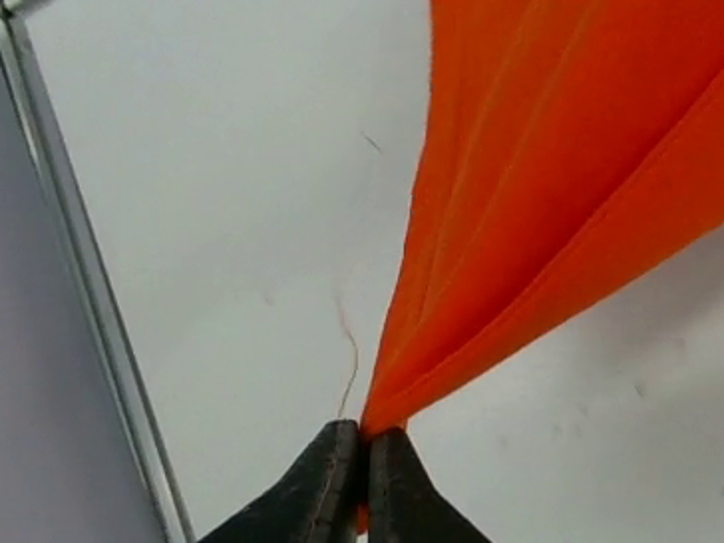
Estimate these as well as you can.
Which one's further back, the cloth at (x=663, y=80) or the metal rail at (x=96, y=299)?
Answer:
The metal rail.
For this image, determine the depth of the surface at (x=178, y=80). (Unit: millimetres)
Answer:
Approximately 496 millimetres.
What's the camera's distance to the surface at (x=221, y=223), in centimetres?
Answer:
Approximately 47.5 centimetres.
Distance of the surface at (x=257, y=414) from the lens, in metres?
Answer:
Approximately 0.455 metres.
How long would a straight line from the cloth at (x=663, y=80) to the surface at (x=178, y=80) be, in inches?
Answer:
Approximately 14.0 inches.
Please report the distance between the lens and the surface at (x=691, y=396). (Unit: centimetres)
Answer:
Approximately 36.9 centimetres.
